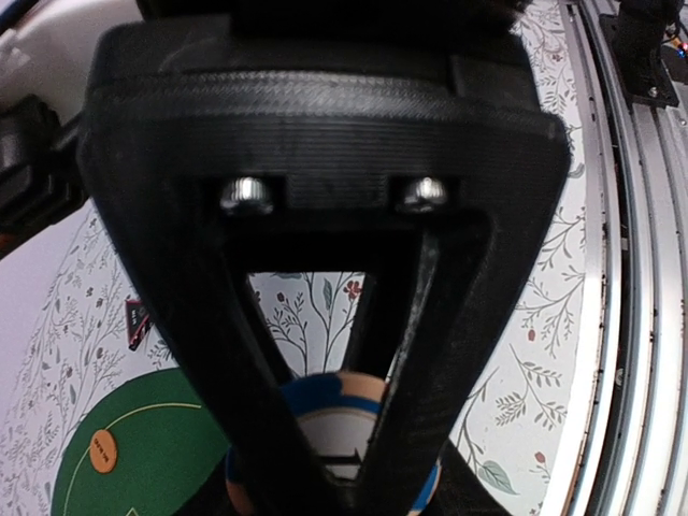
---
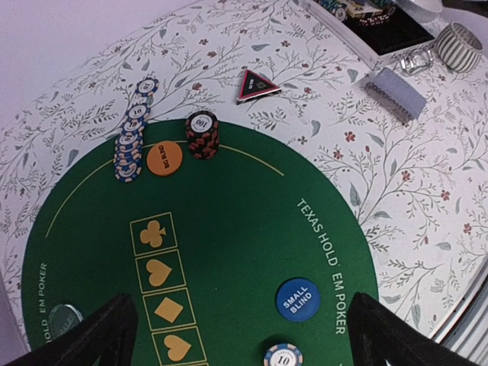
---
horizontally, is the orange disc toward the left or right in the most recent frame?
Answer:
left
